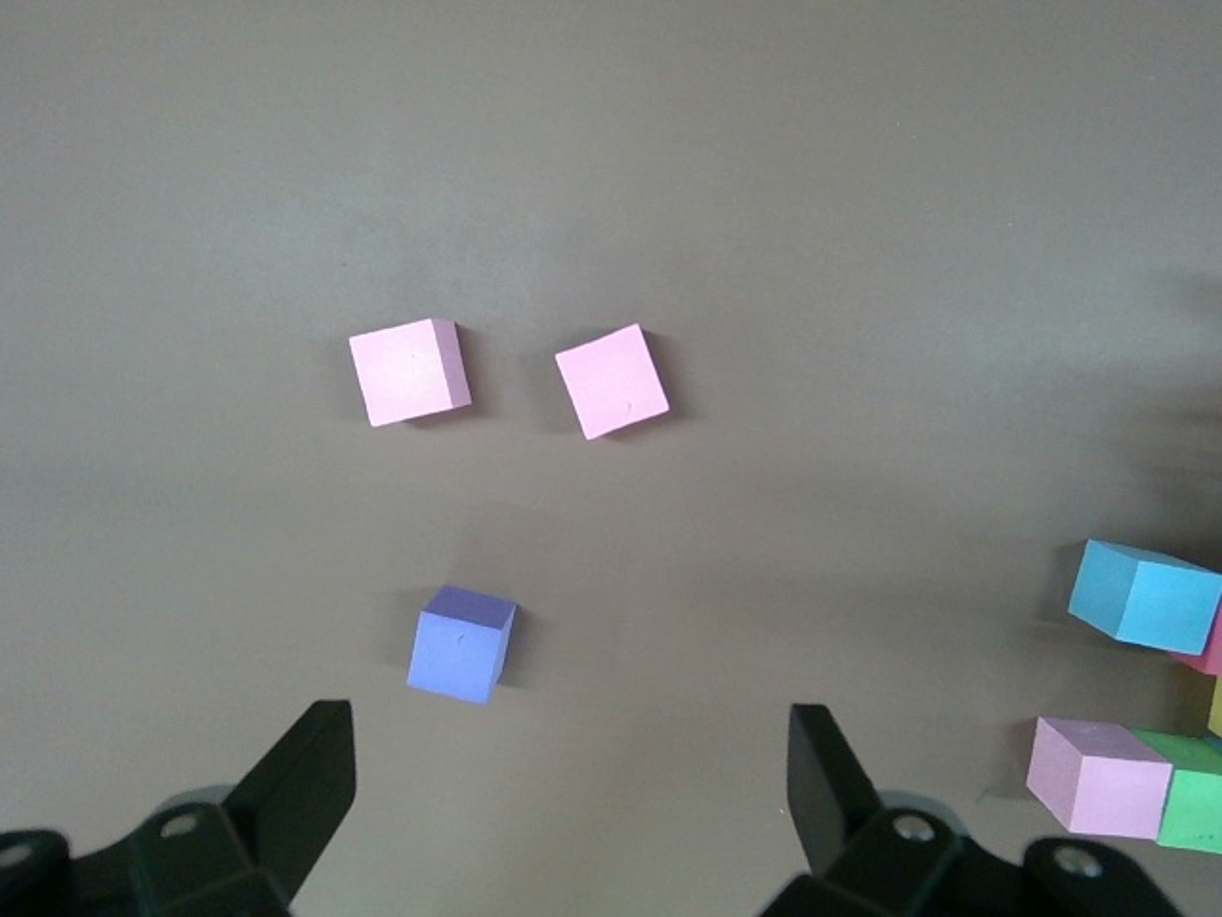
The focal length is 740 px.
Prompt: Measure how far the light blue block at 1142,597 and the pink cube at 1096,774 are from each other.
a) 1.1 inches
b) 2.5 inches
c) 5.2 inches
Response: c

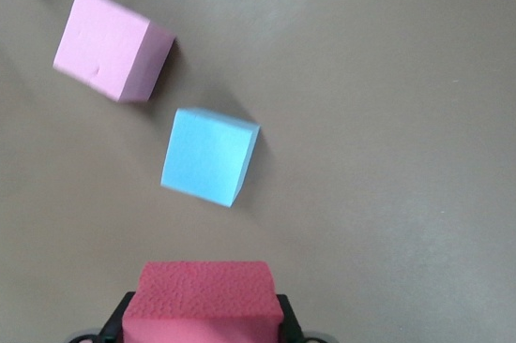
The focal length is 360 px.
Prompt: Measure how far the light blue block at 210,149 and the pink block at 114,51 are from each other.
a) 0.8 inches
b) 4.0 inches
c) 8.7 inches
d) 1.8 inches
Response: b

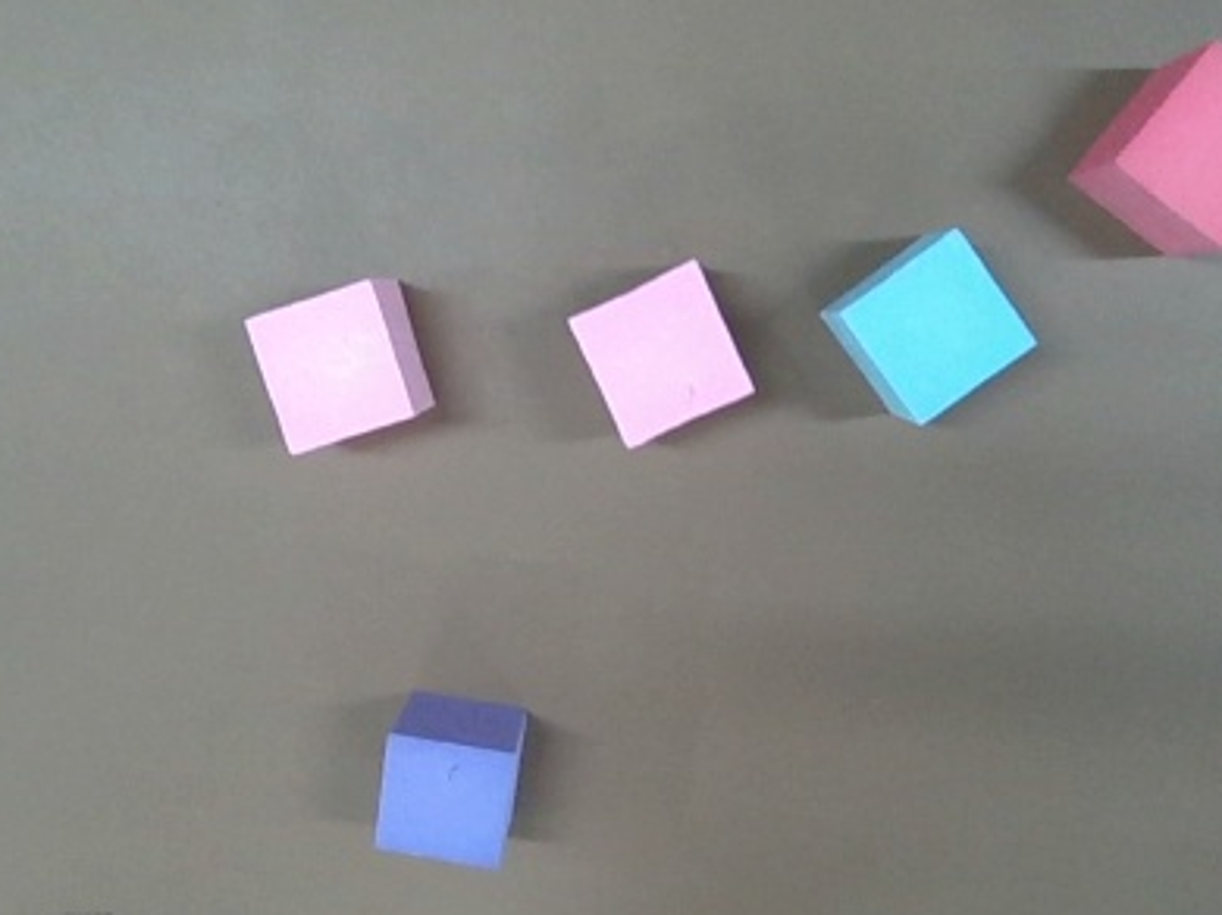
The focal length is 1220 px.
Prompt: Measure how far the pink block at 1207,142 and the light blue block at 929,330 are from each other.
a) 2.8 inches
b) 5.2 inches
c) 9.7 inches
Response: b

